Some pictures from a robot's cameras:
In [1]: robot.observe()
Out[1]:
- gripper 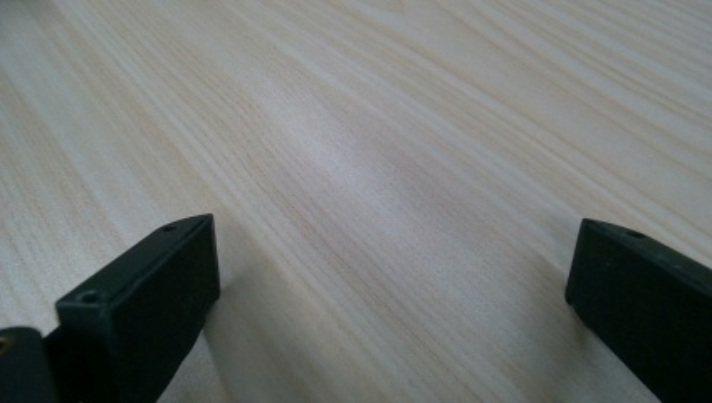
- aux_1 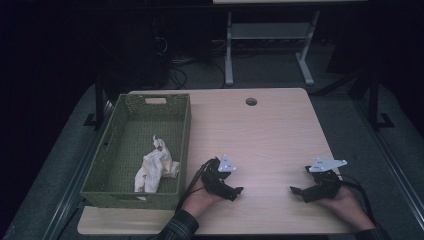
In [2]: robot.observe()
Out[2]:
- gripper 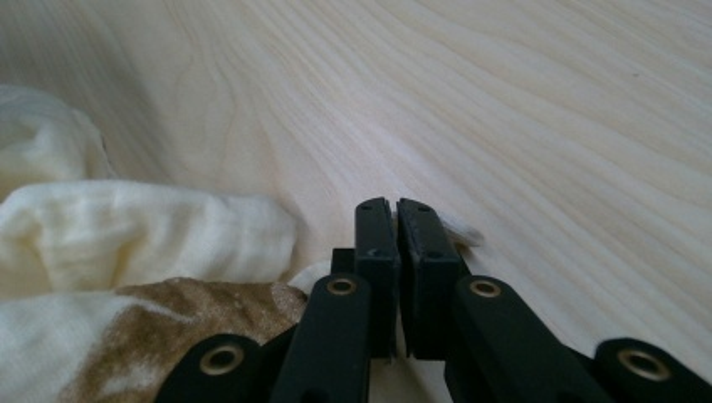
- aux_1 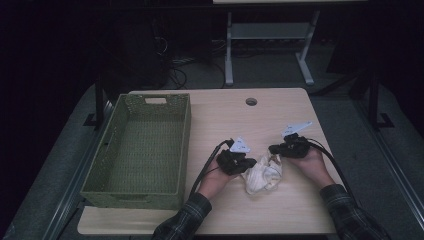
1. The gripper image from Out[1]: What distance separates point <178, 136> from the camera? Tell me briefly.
Estimated at 4.8 in.
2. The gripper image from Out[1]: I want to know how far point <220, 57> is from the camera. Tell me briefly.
Point <220, 57> sits about 5.4 in away.
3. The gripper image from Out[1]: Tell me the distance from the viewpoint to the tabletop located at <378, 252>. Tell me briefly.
It's 4.0 in away.
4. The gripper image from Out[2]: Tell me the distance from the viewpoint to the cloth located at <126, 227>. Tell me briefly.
It's about 3.8 in away.
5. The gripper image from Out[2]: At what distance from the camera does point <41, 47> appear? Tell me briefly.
Roughly 6.8 in from the viewpoint.
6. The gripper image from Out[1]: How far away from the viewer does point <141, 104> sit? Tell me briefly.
The camera is 5.0 in from point <141, 104>.
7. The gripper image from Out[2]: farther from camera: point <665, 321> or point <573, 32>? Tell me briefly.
That's point <573, 32>.
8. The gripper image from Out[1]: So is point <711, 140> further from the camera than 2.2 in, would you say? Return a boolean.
true
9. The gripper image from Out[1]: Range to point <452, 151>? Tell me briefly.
It's roughly 4.6 in from the lens.
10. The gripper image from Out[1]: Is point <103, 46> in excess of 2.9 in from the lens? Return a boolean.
true
